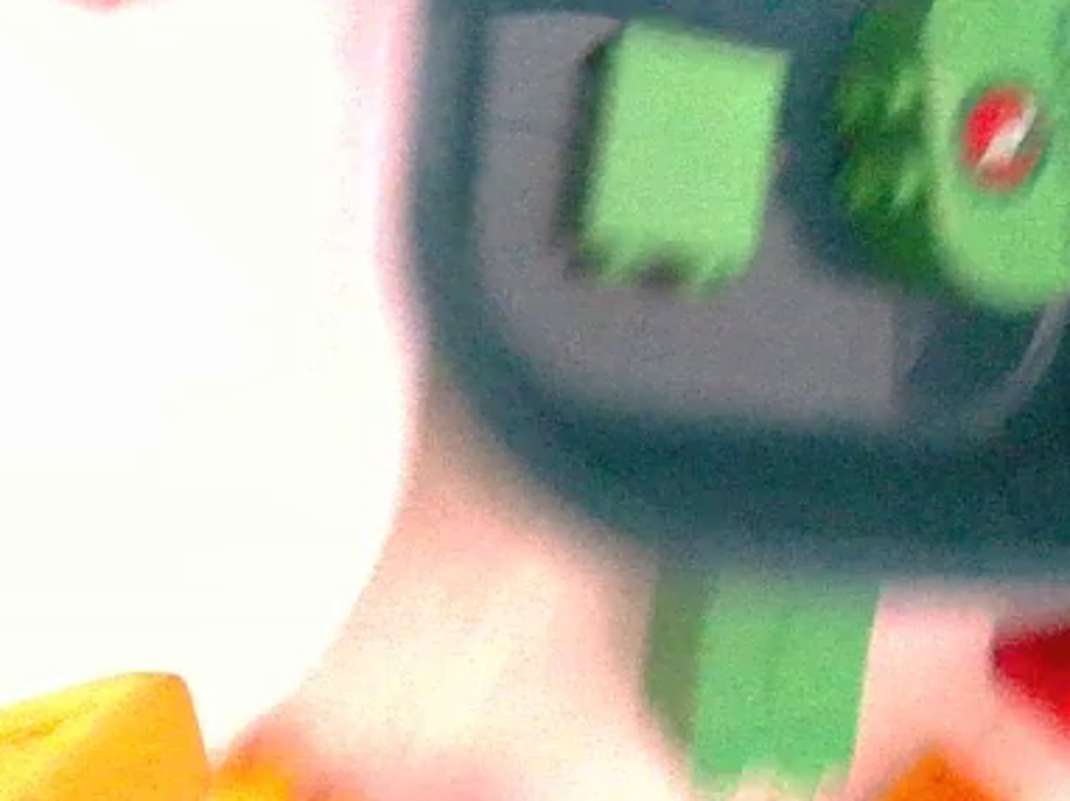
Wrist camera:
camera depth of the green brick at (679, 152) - 196 mm.
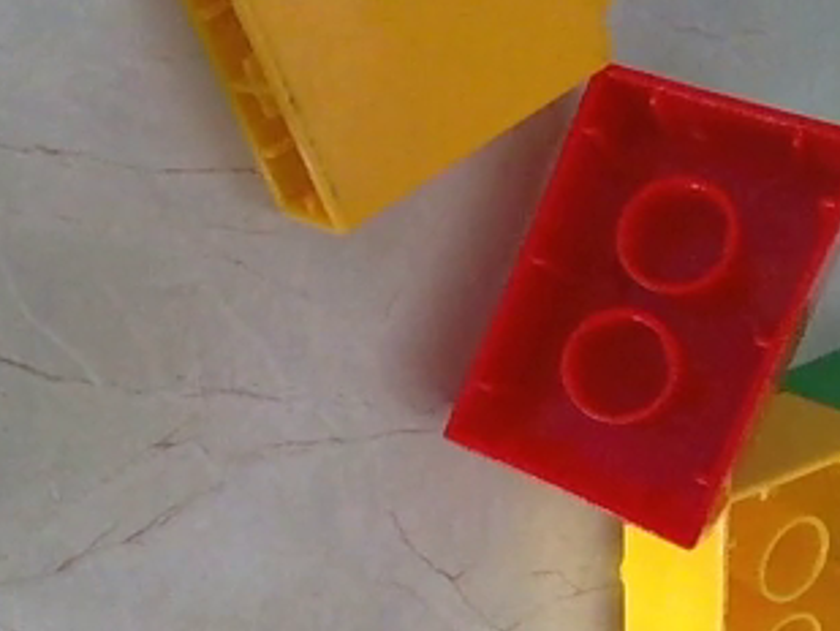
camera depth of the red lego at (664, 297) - 121 mm.
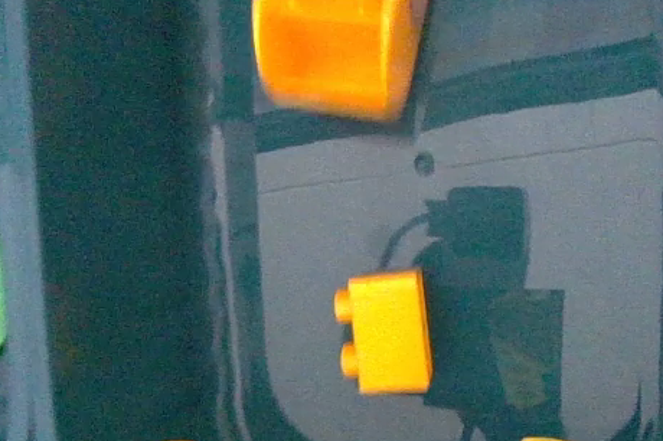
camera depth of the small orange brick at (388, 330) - 155 mm.
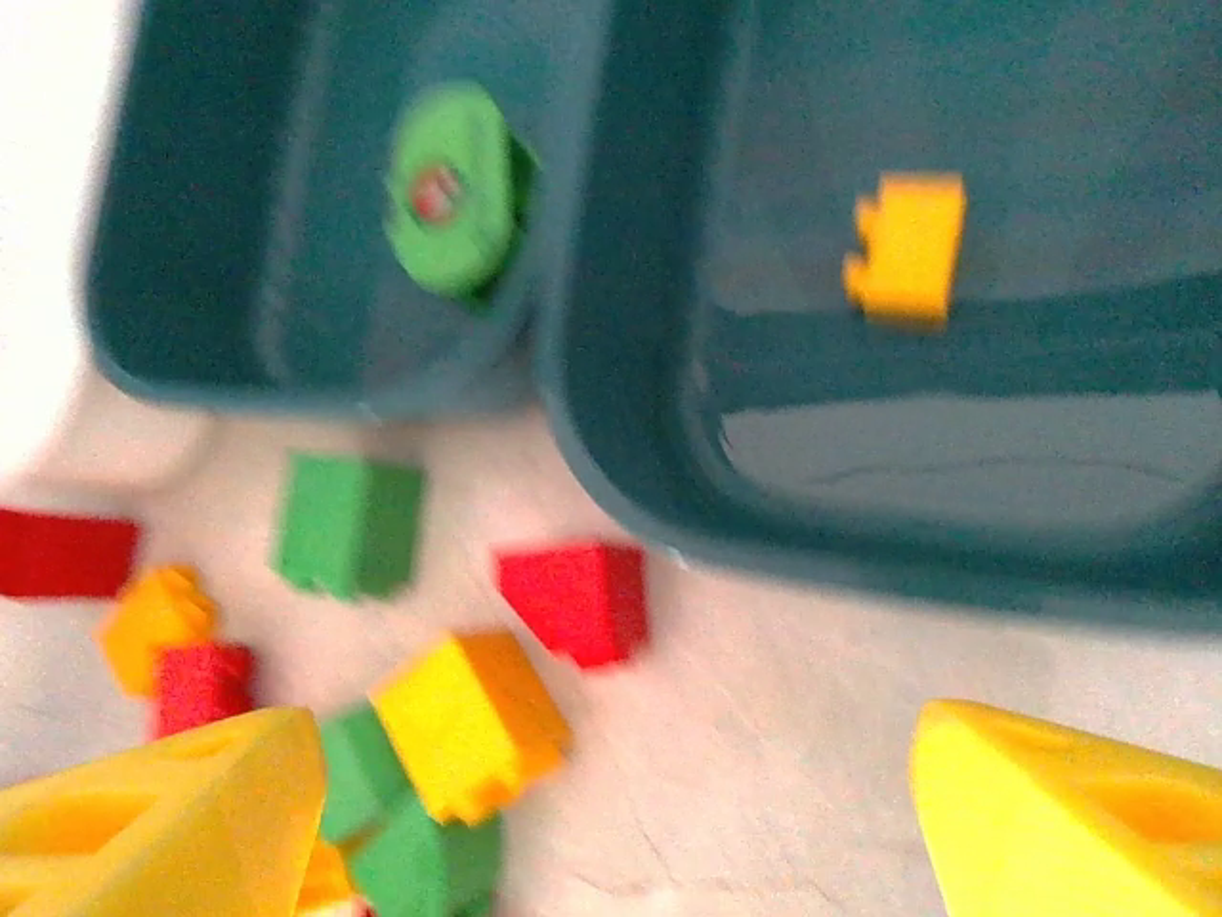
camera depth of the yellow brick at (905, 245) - 186 mm.
